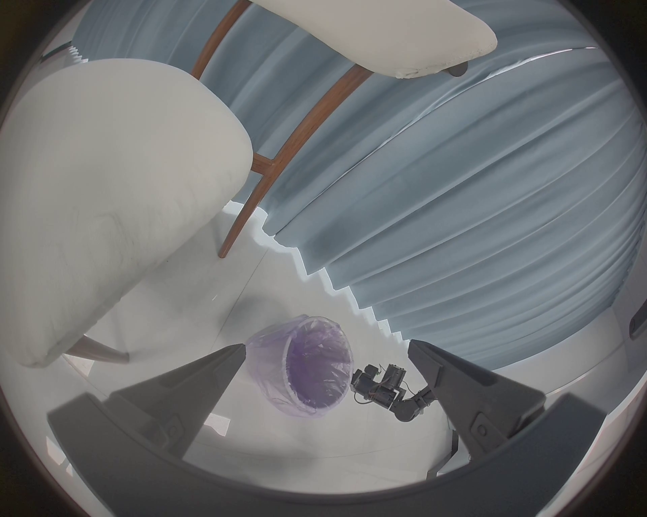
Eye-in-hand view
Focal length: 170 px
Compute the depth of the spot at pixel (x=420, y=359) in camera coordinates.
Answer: About 0.075 m.
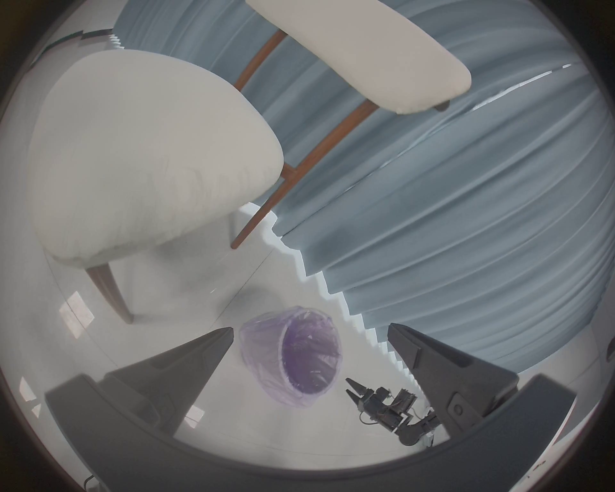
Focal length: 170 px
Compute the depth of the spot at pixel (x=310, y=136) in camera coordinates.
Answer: About 0.492 m.
